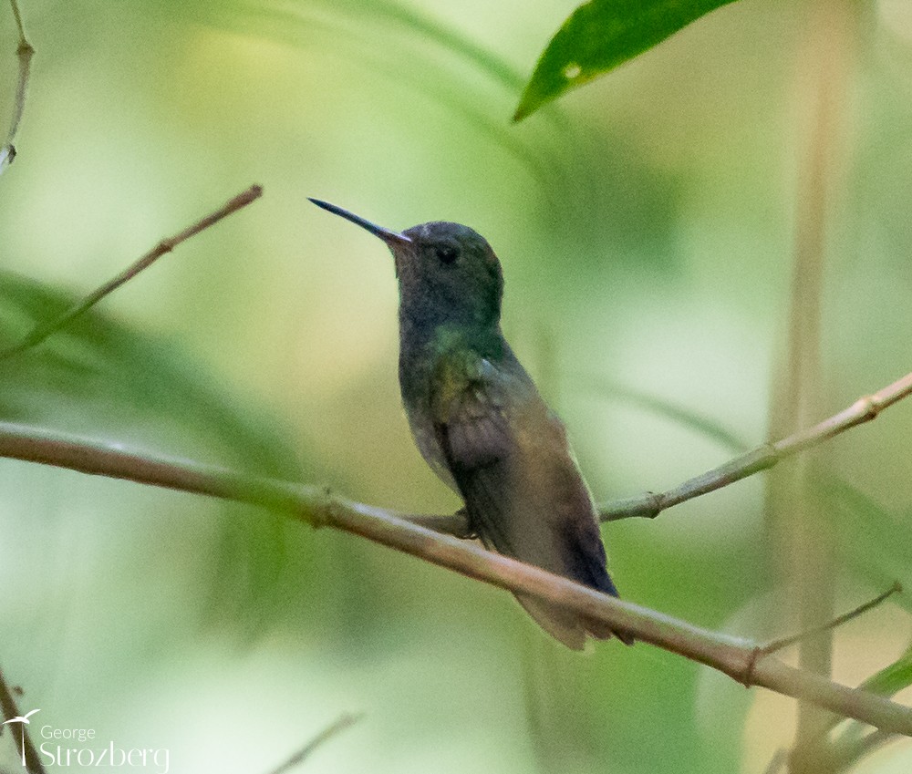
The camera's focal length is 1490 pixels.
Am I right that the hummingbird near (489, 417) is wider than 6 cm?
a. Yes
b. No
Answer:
b
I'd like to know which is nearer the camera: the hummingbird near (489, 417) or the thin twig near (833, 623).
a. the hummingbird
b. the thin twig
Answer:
b
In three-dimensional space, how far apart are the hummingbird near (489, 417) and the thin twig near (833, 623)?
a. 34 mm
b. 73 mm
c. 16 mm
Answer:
b
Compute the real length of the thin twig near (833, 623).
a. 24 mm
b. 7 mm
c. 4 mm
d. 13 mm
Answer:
a
